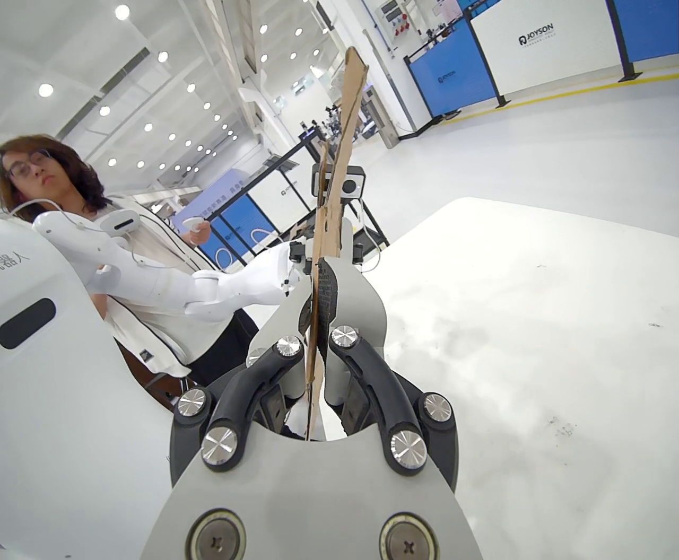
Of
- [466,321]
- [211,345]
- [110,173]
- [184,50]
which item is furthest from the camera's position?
[110,173]

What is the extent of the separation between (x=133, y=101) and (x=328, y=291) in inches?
213.73

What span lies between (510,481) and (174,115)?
6.31m

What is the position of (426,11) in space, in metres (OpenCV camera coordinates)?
(1.586, -3.846, 3.335)

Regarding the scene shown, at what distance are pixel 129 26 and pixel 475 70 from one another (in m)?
4.13

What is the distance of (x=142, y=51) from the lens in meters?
3.26

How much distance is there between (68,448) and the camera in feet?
0.78

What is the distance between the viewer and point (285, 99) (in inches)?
202.96

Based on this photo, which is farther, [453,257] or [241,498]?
[453,257]

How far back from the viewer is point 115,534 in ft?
0.80

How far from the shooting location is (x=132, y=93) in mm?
3704

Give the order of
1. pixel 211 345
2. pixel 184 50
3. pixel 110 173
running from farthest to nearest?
pixel 110 173 > pixel 184 50 > pixel 211 345

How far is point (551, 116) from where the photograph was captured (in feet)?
6.51

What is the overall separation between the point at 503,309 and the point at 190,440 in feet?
1.53

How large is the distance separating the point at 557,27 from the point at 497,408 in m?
3.35

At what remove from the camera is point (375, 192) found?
330.6 centimetres

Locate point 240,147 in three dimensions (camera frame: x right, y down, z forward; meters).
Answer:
(-1.666, -2.710, 5.370)

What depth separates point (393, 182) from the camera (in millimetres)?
3178

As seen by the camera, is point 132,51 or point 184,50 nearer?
point 132,51

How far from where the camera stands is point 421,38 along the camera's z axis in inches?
132.67

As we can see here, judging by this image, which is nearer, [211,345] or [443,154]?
[211,345]

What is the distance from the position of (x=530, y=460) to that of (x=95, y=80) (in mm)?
5028

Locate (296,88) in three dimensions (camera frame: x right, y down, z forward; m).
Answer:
(-0.458, -3.815, 5.062)
